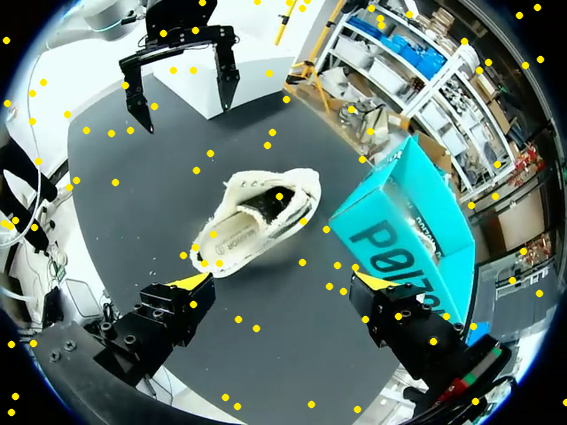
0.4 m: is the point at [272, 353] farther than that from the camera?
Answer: no
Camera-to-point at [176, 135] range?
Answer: about 0.346 m
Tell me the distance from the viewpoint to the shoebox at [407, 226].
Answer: about 0.233 m
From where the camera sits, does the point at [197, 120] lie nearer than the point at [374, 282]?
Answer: no
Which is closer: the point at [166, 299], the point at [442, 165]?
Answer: the point at [166, 299]
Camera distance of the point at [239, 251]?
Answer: about 0.271 m
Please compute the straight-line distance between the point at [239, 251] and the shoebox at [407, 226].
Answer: about 0.256 m
